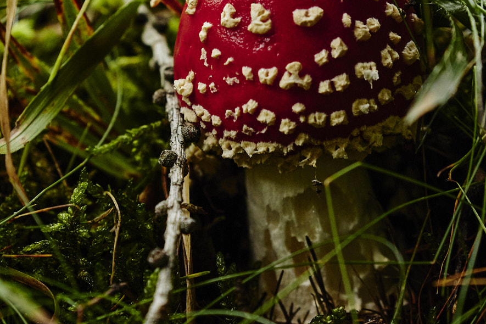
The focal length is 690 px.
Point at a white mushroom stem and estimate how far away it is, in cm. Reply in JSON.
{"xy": [310, 219], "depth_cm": 19.1}
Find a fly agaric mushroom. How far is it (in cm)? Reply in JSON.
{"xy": [300, 74], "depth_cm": 16.2}
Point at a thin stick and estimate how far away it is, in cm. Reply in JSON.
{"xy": [171, 238], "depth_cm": 14.6}
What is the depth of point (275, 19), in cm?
16.2
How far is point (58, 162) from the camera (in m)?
0.221
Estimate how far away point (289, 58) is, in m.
0.162
